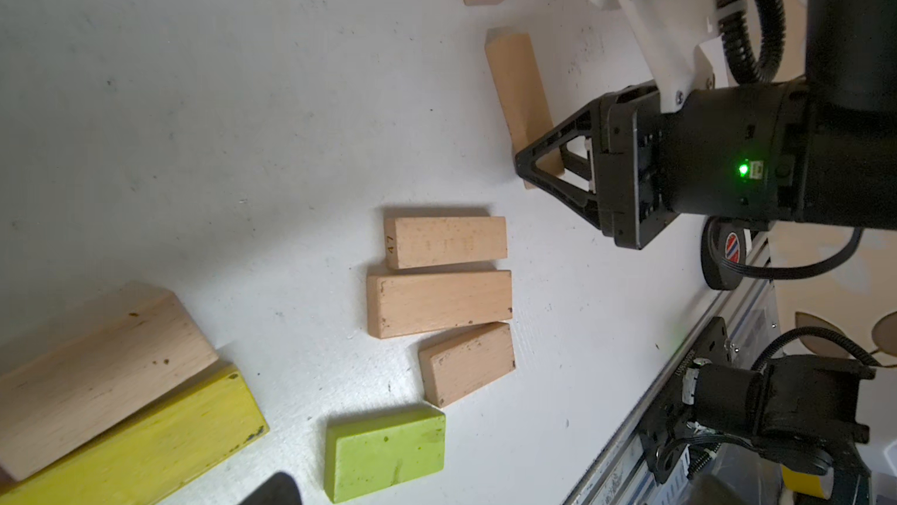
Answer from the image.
[INFO] the green block @ column 384, row 454 measured length: 2.4in
